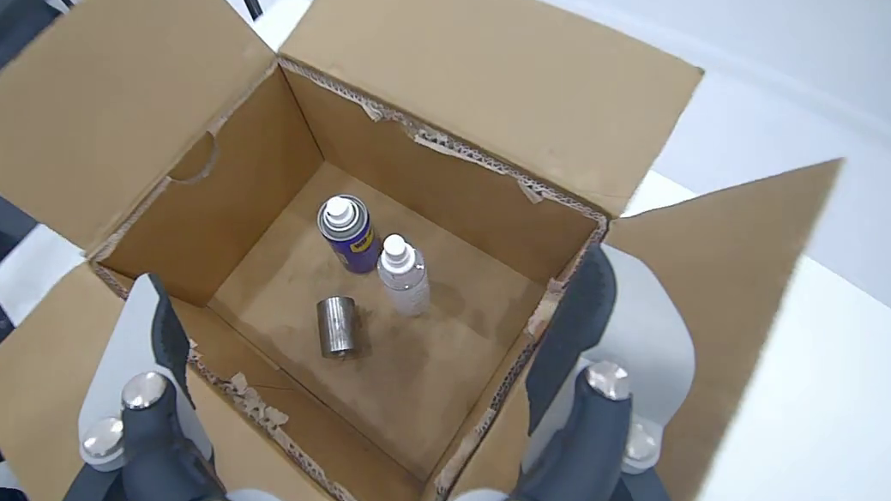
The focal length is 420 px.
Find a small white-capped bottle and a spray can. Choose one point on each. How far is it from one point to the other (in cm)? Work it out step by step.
Small white-capped bottle: at (402, 281), depth ≈ 31.6 cm
Spray can: at (350, 239), depth ≈ 35.5 cm
Gap in the image plane ≈ 5.3 cm
Depth gap = 35.5 - 31.6 = 3.9 cm
Distance = sqrt(gap in the image plane^2 + depth gap^2) = sqrt(5.3^2 + 3.9^2) = 6.6 cm
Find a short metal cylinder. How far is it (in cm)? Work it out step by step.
Pixel: (340, 328)
Opposite edges: (335, 296), (341, 358)
Size in pixels = sqrt((341 - 335)^2 + (358 - 296)^2) = 62 px
True size ≈ 5.6 cm
Depth = focal length * true size / size in pixels = 420 * 5.6 / 62 = 37.9 cm
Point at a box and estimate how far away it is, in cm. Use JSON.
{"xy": [243, 184], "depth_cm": 40.2}
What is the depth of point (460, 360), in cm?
38.3
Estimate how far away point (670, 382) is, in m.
0.077
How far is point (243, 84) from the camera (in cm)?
35.1
